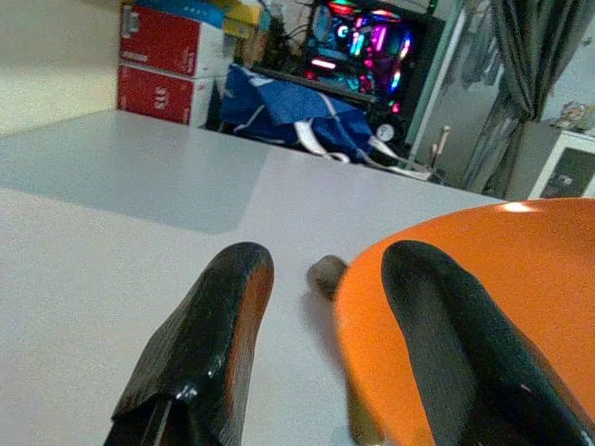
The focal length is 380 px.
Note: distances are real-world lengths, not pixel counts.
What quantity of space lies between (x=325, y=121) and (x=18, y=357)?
735 millimetres

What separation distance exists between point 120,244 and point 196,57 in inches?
20.05

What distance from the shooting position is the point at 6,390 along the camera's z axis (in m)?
0.188

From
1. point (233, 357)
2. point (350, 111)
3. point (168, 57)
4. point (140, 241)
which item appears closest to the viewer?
point (233, 357)

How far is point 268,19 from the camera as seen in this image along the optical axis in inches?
43.02

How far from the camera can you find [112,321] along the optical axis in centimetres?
24.7

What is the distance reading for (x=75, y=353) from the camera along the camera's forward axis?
218 millimetres

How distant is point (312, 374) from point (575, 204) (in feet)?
0.716

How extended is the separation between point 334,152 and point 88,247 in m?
0.576

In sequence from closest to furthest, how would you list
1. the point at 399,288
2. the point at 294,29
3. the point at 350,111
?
1. the point at 399,288
2. the point at 350,111
3. the point at 294,29

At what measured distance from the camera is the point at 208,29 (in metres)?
0.733

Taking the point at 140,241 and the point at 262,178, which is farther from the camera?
the point at 262,178

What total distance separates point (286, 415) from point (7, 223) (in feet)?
0.924

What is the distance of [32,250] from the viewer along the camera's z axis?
0.291 meters

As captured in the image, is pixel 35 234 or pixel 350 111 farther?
pixel 350 111

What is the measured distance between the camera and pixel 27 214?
334mm

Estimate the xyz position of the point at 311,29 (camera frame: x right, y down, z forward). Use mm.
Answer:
(29, -554, 1075)

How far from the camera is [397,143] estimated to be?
991 mm

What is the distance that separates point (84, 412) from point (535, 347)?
0.681 feet

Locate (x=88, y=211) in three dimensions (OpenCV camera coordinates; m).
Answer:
(-0.208, -0.011, 0.365)

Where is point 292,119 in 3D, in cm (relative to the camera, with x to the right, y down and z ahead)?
(-2.0, -22.1, 80.8)

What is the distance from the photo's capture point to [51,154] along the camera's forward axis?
46.5cm
